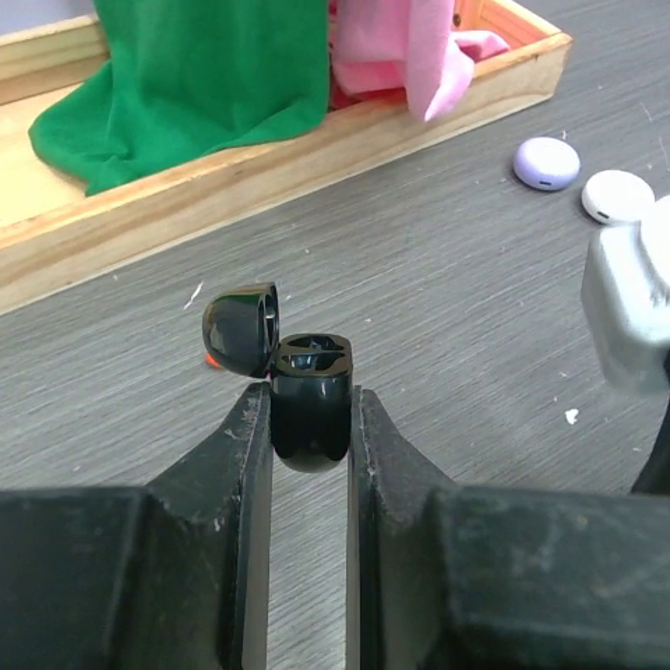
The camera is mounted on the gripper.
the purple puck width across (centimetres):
4.9
